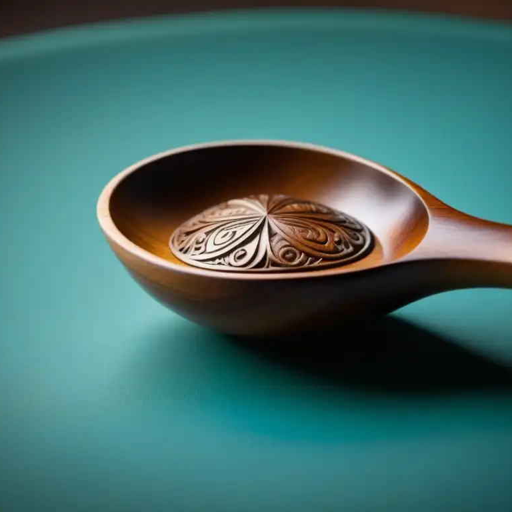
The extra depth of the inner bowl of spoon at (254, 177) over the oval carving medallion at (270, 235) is four centimetres.
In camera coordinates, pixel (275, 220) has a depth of twenty-two centimetres.
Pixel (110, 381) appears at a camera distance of twenty-one centimetres.
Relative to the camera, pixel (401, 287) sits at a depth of twenty centimetres.
